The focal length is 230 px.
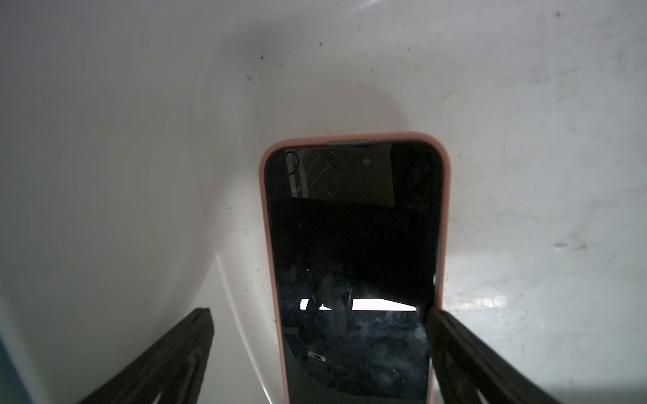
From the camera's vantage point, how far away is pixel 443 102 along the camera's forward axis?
9.5 cm

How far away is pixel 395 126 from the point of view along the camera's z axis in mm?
100

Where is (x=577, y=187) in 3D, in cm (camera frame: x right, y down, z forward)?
(10.6, -0.3, 9.3)

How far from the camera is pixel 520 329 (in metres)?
0.11

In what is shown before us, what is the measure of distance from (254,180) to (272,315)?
0.08 metres

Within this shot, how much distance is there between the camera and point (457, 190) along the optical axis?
10.2 cm

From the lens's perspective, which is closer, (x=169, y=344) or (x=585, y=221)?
(x=169, y=344)

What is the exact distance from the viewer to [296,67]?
10.1cm

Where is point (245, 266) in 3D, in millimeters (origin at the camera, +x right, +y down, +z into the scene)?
(-42, 38, 129)

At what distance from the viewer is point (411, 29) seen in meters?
0.09

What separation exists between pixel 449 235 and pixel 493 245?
20 millimetres

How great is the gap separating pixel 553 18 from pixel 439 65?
0.130 feet

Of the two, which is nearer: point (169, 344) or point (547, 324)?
point (169, 344)

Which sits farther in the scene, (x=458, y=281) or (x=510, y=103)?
(x=458, y=281)

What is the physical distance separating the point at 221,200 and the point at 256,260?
37 mm

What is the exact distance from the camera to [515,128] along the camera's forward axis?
0.303 feet

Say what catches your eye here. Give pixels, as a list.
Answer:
- phone [353, 227]

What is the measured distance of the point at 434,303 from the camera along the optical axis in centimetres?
9.0
